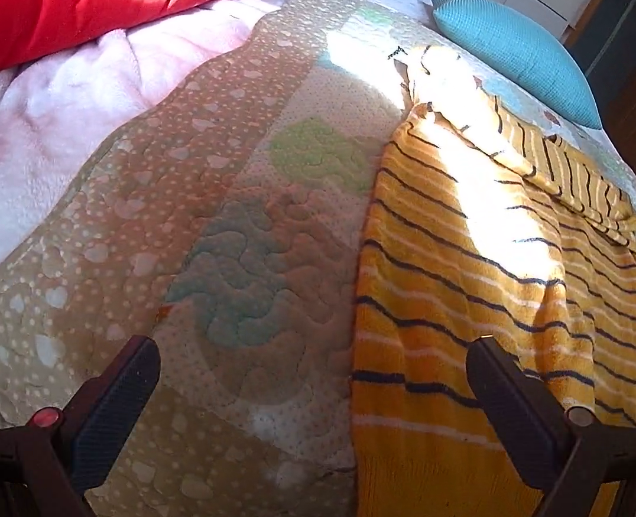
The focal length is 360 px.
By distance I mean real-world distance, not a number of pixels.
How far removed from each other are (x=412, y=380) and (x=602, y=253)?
1.101ft

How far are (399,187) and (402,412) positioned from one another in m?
0.171

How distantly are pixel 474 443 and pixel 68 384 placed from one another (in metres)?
0.204

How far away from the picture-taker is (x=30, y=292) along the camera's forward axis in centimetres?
14.1

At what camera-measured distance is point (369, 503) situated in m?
0.137

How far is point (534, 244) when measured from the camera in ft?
0.887

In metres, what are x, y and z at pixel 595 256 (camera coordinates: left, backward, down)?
(-0.313, -0.323, 0.004)

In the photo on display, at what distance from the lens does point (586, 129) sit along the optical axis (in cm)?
66.8

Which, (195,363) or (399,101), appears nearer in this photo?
(195,363)

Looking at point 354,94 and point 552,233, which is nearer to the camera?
point 552,233

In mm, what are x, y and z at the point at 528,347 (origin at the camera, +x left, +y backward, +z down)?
(-151, -224, 66)

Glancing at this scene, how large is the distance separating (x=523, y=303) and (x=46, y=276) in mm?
313

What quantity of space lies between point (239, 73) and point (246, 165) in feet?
0.420

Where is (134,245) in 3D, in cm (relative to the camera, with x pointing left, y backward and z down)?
(9.6, -17.3, -0.6)

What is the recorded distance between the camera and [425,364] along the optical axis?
0.592 ft

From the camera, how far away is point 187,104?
25.7 cm

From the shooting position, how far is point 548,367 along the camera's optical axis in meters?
0.209

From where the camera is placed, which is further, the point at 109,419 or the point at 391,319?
the point at 391,319

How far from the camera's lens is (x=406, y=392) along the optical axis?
0.167m

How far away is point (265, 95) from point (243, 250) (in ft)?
0.556

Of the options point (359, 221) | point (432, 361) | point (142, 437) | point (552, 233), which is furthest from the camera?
point (552, 233)

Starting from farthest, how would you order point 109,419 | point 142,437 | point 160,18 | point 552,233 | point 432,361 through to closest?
point 160,18 → point 552,233 → point 432,361 → point 142,437 → point 109,419

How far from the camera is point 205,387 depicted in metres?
0.150
